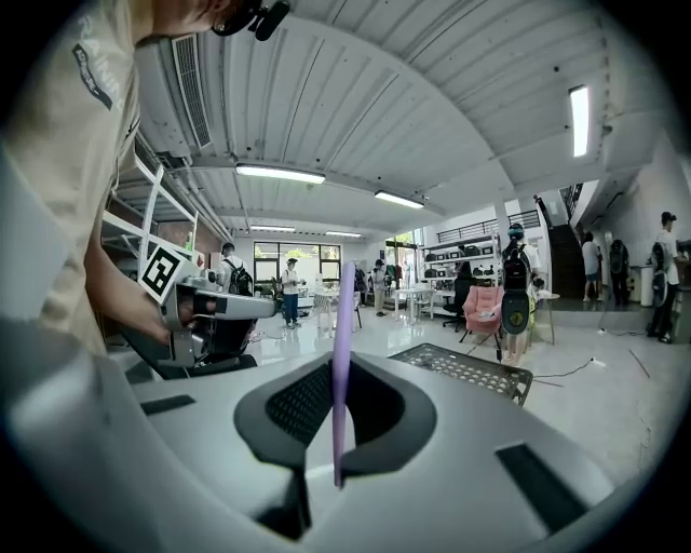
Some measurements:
Let me know the depth of the surface at (233, 207). (Unit: centimetres) 340
distance from camera to the surface at (363, 187)? (Unit: centimetres) 276
What's the camera depth reading for the surface at (369, 186)? (Unit: centimetres) 282
If I'm looking through this camera, how far away is the surface at (306, 262)? (Unit: centimetres) 575
Work out how far the surface at (354, 166) is from the camera's viewpoint. (Unit: centimetres) 237
So is the surface at (414, 302) further from the camera than 820 cm, would you say? No.
I'm wondering how far the surface at (306, 262) is from the surface at (363, 187). (Unit: centimetres) 365
